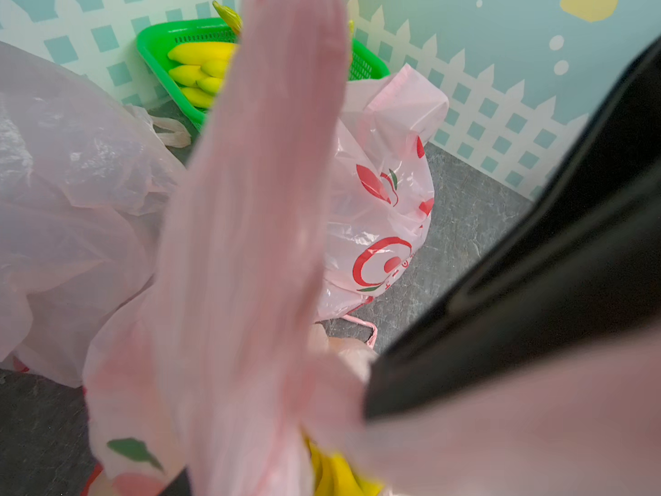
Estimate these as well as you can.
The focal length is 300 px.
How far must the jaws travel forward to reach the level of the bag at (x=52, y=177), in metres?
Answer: It's 0.151 m.
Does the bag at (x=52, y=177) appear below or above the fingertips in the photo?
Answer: In the photo, the bag at (x=52, y=177) is above the fingertips.
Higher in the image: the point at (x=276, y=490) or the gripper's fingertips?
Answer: The gripper's fingertips are higher in the image.
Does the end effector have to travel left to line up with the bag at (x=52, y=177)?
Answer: Yes.
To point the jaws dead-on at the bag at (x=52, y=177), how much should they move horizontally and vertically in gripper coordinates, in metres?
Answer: You'd move 0.221 m left and 0.031 m up.
